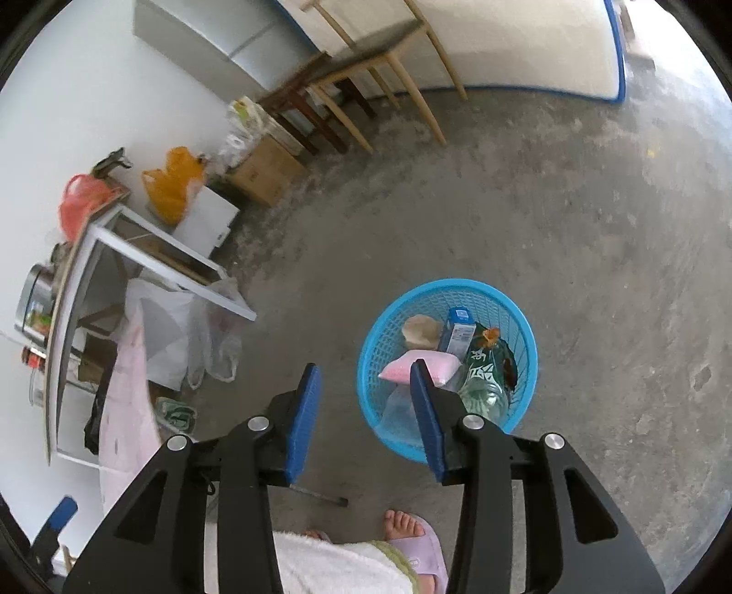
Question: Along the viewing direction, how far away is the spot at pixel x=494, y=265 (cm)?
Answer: Somewhere near 56.8 centimetres.

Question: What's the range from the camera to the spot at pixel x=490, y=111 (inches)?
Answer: Roughly 30.0 inches from the viewpoint.

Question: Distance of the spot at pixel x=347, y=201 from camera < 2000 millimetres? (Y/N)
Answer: Y

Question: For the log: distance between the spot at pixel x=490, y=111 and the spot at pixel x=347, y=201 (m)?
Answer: ~0.645 metres

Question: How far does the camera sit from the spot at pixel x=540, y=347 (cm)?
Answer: Around 44.7 centimetres.

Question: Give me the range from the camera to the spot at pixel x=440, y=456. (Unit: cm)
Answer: The depth is 7.0 centimetres.

